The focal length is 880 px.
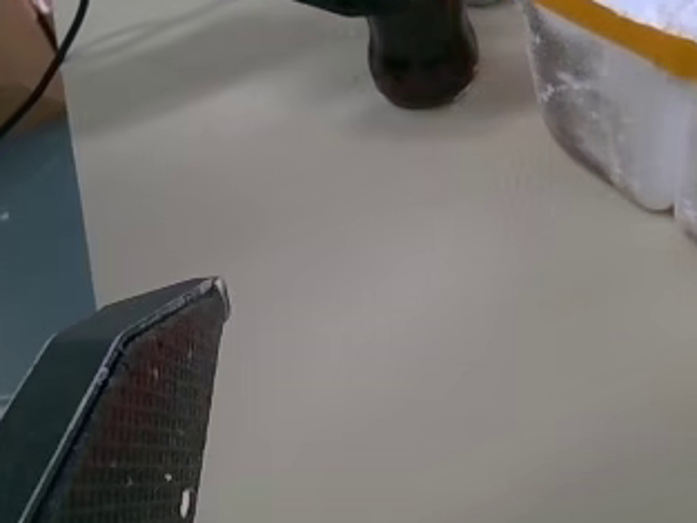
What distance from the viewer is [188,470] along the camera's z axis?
8.6 cm

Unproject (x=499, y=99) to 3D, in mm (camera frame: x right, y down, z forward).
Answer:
(77, -82, 439)

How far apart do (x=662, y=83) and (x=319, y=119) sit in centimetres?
19.5

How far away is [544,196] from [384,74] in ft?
0.342

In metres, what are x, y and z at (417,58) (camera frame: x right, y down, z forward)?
(0.034, -0.098, 0.420)

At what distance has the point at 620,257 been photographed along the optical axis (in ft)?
1.189

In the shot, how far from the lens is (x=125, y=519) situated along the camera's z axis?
7.2 cm

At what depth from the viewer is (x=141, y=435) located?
0.250 feet

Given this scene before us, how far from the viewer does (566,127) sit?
14.79 inches

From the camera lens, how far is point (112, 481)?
0.231 ft

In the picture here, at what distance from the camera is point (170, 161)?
1.479 feet

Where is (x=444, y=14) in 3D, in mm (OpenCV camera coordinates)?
(45, -116, 408)

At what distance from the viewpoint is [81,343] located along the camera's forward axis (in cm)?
7.9

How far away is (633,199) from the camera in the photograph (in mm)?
366
